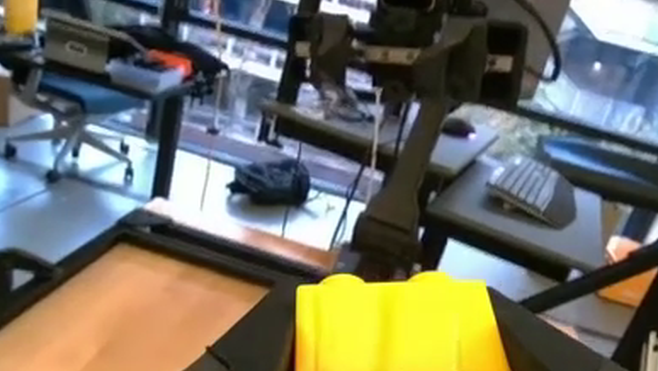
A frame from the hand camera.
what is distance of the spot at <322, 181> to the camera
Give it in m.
3.417
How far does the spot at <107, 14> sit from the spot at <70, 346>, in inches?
137.1
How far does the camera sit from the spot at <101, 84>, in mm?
1986
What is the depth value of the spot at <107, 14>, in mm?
3611
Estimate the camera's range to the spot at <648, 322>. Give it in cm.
69.2
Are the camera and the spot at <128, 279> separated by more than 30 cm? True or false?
true
